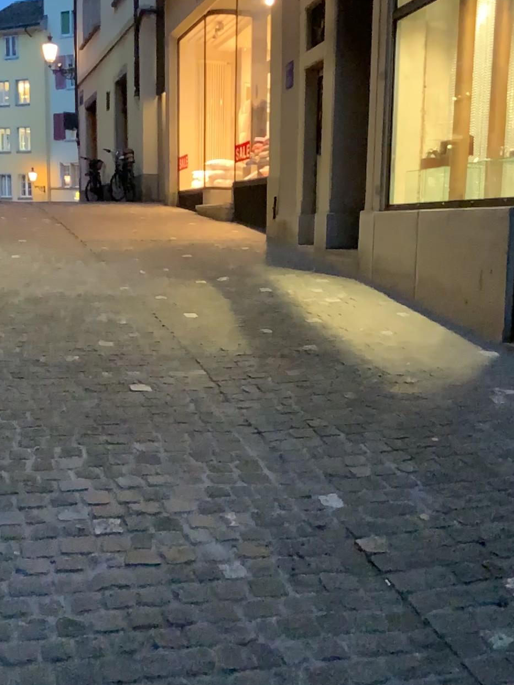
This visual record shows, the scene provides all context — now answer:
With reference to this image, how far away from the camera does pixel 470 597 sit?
2.54 metres

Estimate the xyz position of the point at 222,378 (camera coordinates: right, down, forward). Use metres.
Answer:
(-0.18, 0.19, 4.50)

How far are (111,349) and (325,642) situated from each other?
2.93 m

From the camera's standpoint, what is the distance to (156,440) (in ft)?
11.7

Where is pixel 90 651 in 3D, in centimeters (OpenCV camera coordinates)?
(-40, 75, 212)

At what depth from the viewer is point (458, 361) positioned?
4944 mm

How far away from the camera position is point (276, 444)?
3626mm

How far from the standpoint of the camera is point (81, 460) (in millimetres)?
3276

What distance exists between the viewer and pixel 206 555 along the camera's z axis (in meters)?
2.66

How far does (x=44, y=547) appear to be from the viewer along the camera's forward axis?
2.62 m

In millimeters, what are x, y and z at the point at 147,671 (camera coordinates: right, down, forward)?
(-256, 776, 2061)

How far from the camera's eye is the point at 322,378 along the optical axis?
4566 millimetres

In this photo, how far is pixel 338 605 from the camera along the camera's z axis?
2.45 m
